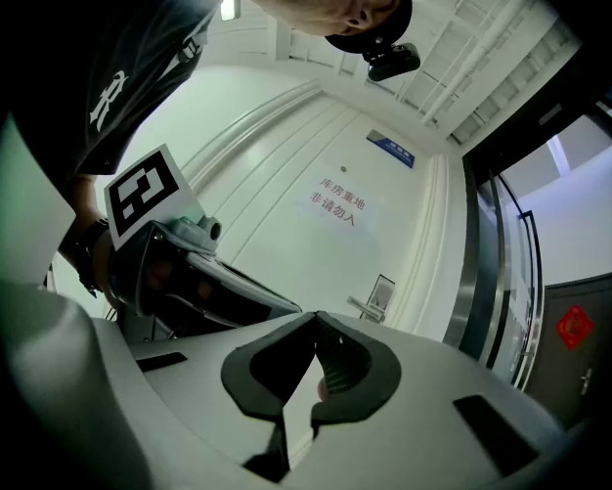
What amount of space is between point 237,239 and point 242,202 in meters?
0.13

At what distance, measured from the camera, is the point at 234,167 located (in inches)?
20.08

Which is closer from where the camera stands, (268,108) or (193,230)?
(193,230)

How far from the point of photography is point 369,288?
44.8 centimetres

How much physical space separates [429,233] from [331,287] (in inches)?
17.38

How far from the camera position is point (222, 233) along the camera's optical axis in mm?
453

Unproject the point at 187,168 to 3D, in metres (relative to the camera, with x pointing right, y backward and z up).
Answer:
(-0.468, -0.452, 0.294)

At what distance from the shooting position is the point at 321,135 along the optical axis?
58.2cm

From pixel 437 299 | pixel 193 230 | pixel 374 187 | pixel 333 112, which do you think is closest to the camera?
pixel 193 230

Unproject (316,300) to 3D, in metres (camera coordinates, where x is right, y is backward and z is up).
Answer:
(0.030, -0.430, -0.168)

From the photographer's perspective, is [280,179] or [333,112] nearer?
[280,179]

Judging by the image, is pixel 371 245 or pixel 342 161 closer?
pixel 371 245

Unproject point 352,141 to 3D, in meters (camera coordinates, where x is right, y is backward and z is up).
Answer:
(0.216, -0.590, 0.490)

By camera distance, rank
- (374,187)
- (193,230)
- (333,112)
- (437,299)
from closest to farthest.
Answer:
(193,230) → (437,299) → (374,187) → (333,112)

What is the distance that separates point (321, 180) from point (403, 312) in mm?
539

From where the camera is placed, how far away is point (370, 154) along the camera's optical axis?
22.87 inches

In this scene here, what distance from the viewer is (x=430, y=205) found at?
1.678 ft

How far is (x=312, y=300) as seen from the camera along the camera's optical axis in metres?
0.43

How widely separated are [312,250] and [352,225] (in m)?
0.17

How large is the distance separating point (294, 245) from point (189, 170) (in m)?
0.51

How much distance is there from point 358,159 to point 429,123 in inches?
21.64

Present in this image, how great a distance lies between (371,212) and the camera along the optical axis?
1.675 ft

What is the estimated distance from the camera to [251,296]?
9.9cm
